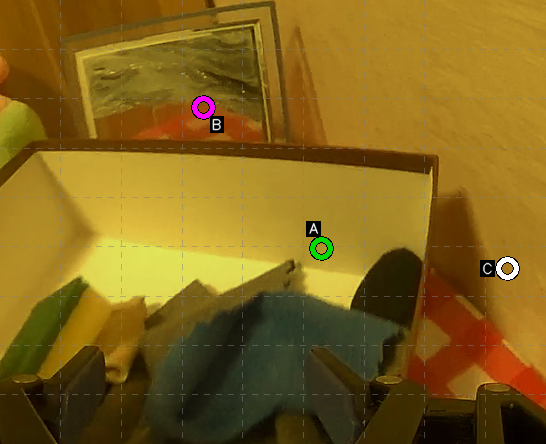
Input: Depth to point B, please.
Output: 0.439 meters
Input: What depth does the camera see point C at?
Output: 0.302 meters
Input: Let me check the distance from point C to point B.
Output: 0.290 meters
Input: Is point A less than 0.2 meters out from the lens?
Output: no
